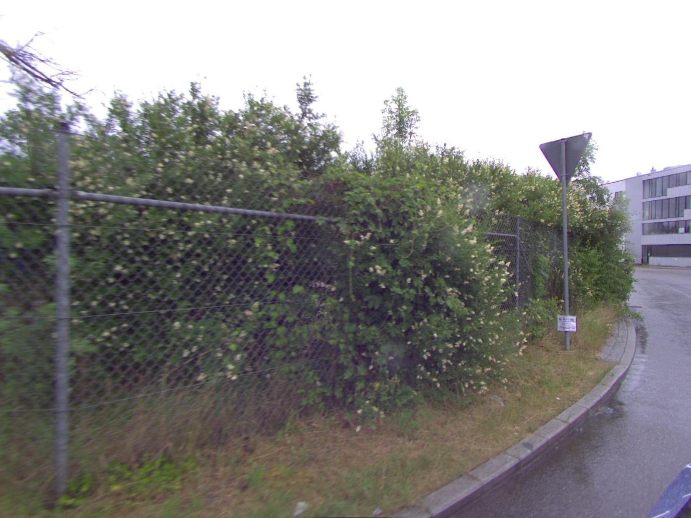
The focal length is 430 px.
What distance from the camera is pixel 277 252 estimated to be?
142 inches

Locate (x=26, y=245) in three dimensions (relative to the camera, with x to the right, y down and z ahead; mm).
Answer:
(-2290, -95, 3140)

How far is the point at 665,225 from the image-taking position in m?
71.5

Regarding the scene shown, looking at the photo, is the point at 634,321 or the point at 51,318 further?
the point at 634,321

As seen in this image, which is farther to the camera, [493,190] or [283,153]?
[493,190]

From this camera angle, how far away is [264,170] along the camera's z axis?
3.59 meters

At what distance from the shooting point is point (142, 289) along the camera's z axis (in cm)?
362

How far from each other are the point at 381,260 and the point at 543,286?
522cm

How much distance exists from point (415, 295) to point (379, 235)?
63cm

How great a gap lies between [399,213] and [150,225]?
2.17m

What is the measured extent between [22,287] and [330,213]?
2.45m

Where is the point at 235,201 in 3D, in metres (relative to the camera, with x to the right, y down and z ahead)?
(-0.93, -0.47, 3.66)

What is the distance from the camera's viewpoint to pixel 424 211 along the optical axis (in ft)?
13.5

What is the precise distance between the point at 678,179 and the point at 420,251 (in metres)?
84.9

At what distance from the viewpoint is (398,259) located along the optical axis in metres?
3.83

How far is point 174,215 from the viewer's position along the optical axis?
3.49m

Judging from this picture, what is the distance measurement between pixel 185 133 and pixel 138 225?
1241 millimetres

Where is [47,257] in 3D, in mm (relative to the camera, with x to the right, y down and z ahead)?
(-2195, -11, 3220)

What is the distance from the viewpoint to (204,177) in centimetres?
373

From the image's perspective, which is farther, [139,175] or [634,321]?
[634,321]

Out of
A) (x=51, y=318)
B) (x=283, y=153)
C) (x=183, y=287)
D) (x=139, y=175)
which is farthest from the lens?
(x=283, y=153)

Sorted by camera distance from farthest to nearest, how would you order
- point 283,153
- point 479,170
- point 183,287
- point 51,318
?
point 479,170
point 283,153
point 183,287
point 51,318

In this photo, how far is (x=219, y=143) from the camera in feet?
12.2
